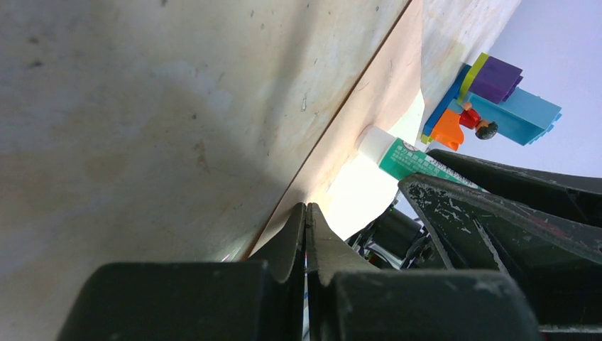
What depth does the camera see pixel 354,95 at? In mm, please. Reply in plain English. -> The picture puts pixel 354,95 at a depth of 127 millimetres.
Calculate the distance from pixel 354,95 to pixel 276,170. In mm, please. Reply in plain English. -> The 3D distance between pixel 354,95 and pixel 276,170 comes to 47 millimetres.
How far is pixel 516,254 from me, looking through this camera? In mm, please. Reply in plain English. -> In this image, the depth of pixel 516,254 is roughly 131 millimetres.
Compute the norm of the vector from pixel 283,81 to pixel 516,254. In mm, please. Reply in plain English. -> The Euclidean distance from pixel 283,81 to pixel 516,254 measures 124 millimetres.
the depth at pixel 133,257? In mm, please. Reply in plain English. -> The camera sees pixel 133,257 at a depth of 71 millimetres.
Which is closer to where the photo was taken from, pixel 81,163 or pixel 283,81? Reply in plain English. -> Measured from the camera, the closer of pixel 81,163 and pixel 283,81 is pixel 81,163.
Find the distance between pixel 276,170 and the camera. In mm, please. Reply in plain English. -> The scene depth at pixel 276,170 is 108 millimetres.
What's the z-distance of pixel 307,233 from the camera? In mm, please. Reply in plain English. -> In camera coordinates, pixel 307,233 has a depth of 110 millimetres.
